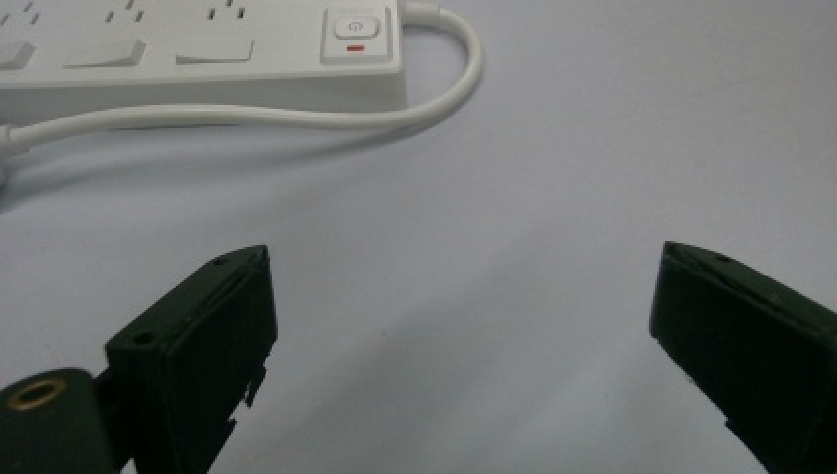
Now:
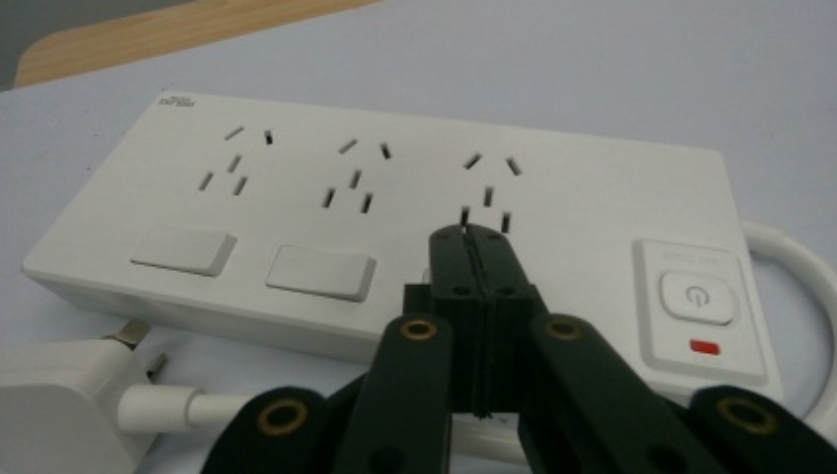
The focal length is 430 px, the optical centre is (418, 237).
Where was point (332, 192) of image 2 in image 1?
[112, 13]
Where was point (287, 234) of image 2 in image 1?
[77, 40]
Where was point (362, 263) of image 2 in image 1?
[132, 43]
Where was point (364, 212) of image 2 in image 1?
[137, 21]
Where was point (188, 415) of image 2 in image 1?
[10, 137]
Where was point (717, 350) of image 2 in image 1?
[363, 48]
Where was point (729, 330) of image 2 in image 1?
[372, 39]
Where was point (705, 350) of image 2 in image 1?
[356, 50]
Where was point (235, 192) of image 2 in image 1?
[31, 22]
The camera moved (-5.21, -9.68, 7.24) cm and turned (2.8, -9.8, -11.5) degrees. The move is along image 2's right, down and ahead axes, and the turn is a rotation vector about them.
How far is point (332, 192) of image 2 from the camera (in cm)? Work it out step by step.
In image 1: (112, 13)
Lens distortion: small
Without the rotation = (112, 13) rotated by (-2.8, 9.8, 11.5) degrees = (258, 14)
Parallax in y = 14 - 192 = -178 px
Pixels from centre = 14 - 237 = -223 px
Depth = (focal length * move down - pixels from centre * move ahead) / parallax = (430 * (-9.68) - (-223) * 7.24) / (-178) = (-4162.4 - (-1614.52)) / (-178) = -2547.88 / (-178) = 14.3 cm
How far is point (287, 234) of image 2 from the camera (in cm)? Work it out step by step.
In image 1: (77, 40)
Lens distortion: small
Without the rotation = (77, 40) rotated by (-2.8, 9.8, 11.5) degrees = (226, 34)
Parallax in y = 34 - 234 = -200 px
Pixels from centre = 34 - 237 = -203 px
Depth = (focal length * move down - pixels from centre * move ahead) / parallax = (430 * (-9.68) - (-203) * 7.24) / (-200) = (-4162.4 - (-1469.72)) / (-200) = -2692.68 / (-200) = 13.5 cm
